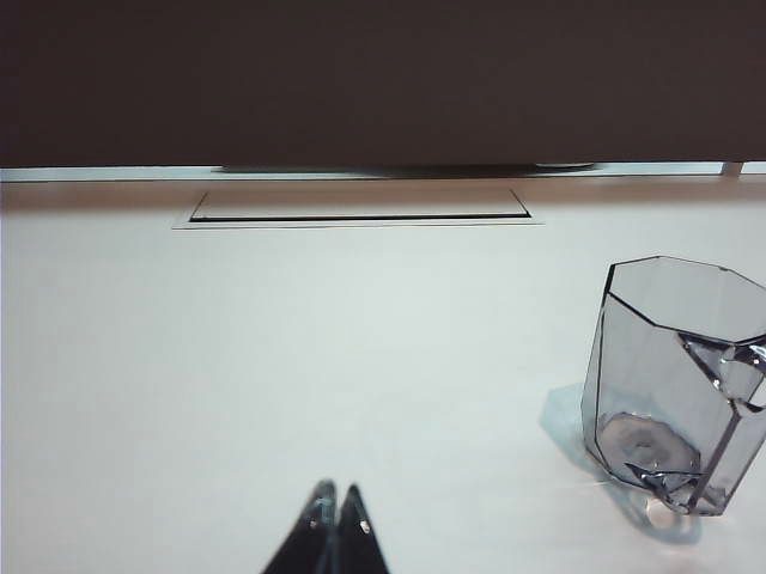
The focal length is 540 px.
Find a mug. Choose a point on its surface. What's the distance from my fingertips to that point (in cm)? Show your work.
Where the fingertips would meet: pixel (340, 506), depth ≈ 9.5 cm
Mug: pixel (676, 385), depth ≈ 23.4 cm
Ahead = object depth - fingertip depth = 23.4 - 9.5 = 13.9 cm
Right of the fingertips ≈ 13.1 cm
Down from the fingertips ≈ 0.4 cm
Total distance = sqrt(ahead^2 + right^2 + down^2) = sqrt(13.9^2 + 13.1^2 + 0.4^2) = 19.1 cm
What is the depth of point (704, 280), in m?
0.283
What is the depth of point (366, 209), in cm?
62.4
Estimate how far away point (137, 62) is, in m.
0.614
